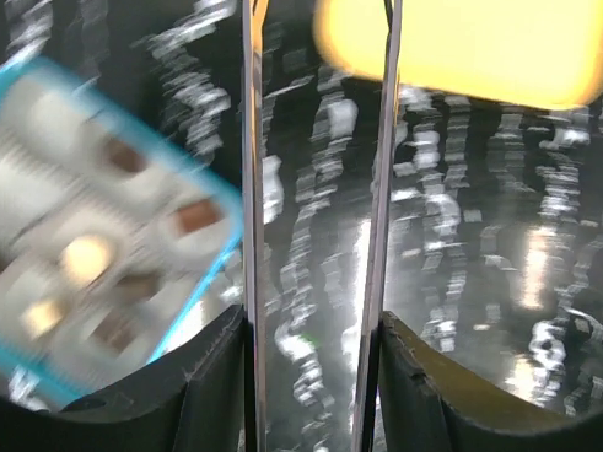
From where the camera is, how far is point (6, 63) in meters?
0.367

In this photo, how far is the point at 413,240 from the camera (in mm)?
389

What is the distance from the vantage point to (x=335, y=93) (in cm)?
37.8

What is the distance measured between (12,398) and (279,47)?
0.352 m

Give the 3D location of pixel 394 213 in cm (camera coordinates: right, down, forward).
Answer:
(7.6, -1.0, 38.7)

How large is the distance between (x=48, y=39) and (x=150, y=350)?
24.4cm

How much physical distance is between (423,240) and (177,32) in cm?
24.9

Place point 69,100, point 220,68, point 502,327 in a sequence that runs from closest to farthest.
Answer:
1. point 69,100
2. point 220,68
3. point 502,327

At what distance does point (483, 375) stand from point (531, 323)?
0.199ft

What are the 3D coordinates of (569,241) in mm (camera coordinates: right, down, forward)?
(226, 13, 394)

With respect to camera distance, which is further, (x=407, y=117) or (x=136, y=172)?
(x=407, y=117)

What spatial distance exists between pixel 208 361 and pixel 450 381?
47 mm

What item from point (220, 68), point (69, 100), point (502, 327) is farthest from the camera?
point (502, 327)

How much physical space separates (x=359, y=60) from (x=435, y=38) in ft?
0.206

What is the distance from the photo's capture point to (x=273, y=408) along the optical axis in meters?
0.395

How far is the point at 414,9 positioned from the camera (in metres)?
0.373

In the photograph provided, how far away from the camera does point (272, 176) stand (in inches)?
15.00

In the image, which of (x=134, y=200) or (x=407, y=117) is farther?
(x=407, y=117)

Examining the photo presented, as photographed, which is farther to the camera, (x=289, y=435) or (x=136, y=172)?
(x=289, y=435)

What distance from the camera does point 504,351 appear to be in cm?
39.9

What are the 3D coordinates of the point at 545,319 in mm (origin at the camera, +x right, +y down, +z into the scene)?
(211, 81, 399)

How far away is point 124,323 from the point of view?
36.4 cm

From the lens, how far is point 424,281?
39.2 cm
